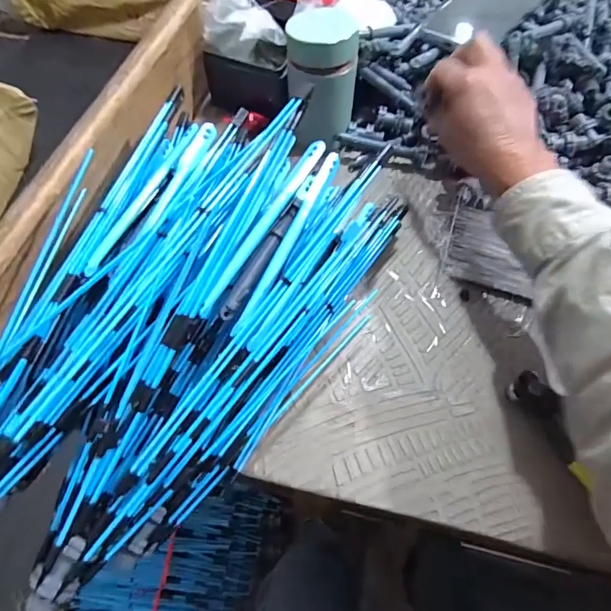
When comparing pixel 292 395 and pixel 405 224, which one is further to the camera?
pixel 405 224

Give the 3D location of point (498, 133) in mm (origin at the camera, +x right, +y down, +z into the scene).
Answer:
(142, -126, 298)

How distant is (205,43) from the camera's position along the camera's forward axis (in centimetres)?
42.5

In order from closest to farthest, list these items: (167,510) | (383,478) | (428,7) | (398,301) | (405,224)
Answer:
1. (167,510)
2. (383,478)
3. (398,301)
4. (405,224)
5. (428,7)

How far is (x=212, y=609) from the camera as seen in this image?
0.661 m

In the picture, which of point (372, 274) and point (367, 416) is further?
point (372, 274)

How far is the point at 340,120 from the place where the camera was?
1.355 ft

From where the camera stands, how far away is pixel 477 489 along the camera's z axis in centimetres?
28.3

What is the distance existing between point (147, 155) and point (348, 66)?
0.205m

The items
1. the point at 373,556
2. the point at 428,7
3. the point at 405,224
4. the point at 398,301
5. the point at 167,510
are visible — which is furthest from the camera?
the point at 373,556

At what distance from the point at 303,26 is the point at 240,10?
0.269ft

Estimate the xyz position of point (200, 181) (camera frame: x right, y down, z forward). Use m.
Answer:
(-0.080, -0.094, 0.311)

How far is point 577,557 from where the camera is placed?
0.260 metres

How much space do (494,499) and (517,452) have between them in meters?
0.039

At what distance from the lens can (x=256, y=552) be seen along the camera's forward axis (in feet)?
2.080

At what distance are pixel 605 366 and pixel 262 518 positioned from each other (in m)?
0.575

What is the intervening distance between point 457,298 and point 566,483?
0.153 metres

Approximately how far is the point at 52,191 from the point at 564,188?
1.158 ft

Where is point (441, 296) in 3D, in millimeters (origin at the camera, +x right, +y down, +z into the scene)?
(118, -8, 356)

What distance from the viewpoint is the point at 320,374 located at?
0.324 metres

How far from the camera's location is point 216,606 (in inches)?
26.11

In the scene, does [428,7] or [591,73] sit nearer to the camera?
[591,73]

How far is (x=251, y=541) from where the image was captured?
0.639m
